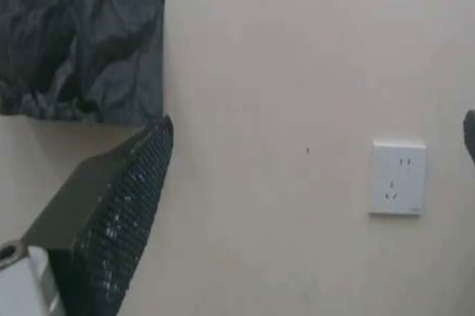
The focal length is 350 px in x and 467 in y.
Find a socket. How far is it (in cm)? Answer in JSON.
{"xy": [397, 177], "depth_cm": 58.6}
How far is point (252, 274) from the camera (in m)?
0.60
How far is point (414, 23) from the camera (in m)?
0.55
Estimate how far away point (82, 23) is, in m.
0.44
